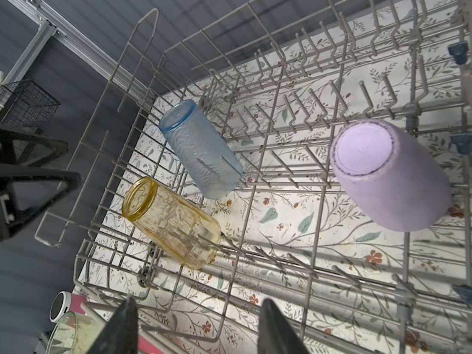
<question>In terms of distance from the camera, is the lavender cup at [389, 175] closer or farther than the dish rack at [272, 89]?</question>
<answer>closer</answer>
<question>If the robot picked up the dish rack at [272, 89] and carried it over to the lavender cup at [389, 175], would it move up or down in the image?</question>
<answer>down</answer>
